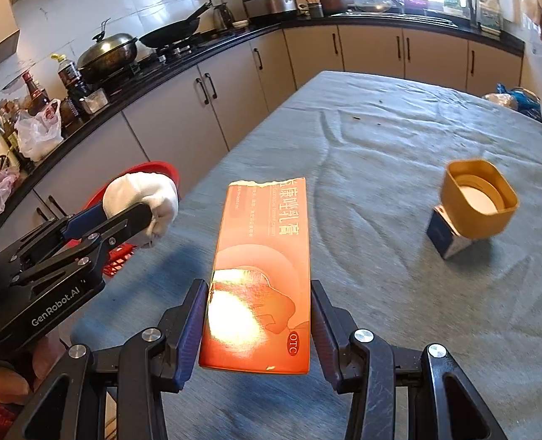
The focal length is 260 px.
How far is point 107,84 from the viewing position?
2.678 ft

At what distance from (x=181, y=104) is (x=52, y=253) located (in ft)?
3.00

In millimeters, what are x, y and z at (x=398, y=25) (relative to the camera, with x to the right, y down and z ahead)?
(690, -1009, 925)

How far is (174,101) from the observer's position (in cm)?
86.8

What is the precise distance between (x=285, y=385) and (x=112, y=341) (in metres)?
0.17

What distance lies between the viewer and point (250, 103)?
125.4 cm

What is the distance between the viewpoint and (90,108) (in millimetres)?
631

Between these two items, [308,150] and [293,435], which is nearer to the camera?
[293,435]

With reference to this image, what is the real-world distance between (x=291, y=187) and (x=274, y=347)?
8.2cm

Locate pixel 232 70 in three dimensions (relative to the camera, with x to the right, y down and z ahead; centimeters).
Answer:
(-17.4, -71.4, 106.9)

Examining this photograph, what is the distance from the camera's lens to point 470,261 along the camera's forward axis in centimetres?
18.1

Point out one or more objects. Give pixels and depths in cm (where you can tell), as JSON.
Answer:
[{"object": "flat orange medicine box", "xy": [263, 272], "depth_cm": 11.5}, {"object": "yellow square cap", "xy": [476, 202]}, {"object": "small blue-and-white box", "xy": [447, 237], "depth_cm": 18.0}, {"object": "paper towel", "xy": [142, 198], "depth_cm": 16.4}, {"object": "red mesh basket", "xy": [159, 170]}]

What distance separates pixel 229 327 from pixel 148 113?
912 mm

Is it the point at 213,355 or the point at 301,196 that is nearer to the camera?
the point at 213,355

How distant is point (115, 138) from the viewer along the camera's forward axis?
2.330ft

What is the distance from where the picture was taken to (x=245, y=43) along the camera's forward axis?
107.4 centimetres

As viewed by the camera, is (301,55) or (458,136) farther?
(301,55)

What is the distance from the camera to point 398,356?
0.07 metres
